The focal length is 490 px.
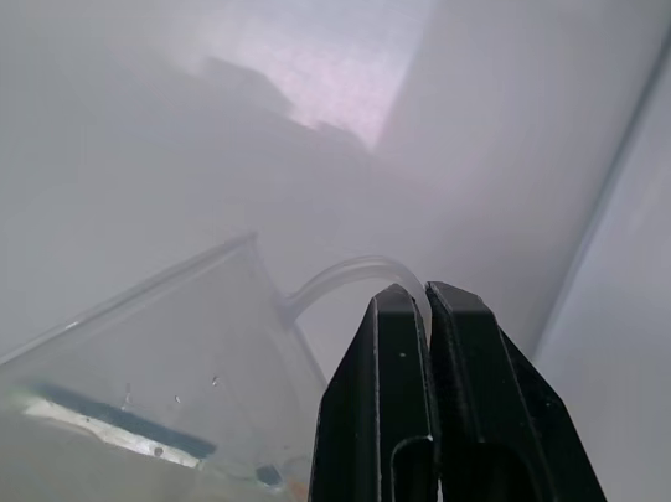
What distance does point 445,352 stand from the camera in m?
0.07

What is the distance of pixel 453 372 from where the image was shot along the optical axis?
0.07 metres

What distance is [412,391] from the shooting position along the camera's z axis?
0.213 feet

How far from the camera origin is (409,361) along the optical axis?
2.74 inches

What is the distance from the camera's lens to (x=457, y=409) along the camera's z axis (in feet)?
0.21

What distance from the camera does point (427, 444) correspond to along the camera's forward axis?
0.06 metres

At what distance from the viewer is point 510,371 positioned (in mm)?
68

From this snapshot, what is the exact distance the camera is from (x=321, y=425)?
66 mm

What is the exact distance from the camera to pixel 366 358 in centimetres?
7.1
